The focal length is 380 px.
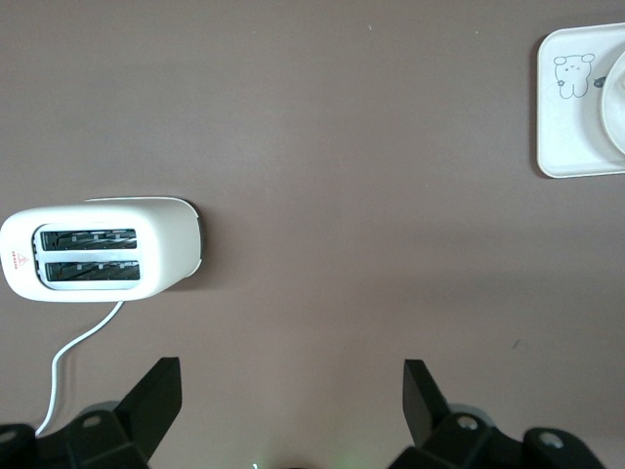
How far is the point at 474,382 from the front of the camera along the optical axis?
654 millimetres

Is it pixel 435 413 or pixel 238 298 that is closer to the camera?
pixel 435 413

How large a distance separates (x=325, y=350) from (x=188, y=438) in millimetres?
308

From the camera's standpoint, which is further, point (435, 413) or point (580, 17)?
point (580, 17)

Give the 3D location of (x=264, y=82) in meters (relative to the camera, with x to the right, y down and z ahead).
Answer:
(-0.082, -0.248, 0.599)

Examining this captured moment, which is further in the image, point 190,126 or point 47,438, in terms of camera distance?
point 190,126

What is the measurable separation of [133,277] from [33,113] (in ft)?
1.196

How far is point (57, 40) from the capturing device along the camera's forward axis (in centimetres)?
60.2

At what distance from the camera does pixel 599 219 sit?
1.990 ft

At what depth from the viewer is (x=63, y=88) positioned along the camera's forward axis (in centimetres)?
61.2

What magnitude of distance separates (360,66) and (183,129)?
11.87 inches

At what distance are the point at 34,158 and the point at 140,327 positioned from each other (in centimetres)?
33.6

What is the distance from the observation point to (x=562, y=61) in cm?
57.1

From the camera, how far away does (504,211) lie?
61.1 cm

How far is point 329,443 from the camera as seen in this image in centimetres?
68.2

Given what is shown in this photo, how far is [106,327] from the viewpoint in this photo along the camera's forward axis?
669mm

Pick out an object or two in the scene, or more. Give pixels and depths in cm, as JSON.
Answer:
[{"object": "tray", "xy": [567, 148], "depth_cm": 58.8}]

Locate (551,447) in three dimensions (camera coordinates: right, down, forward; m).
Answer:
(0.058, 0.051, 0.092)
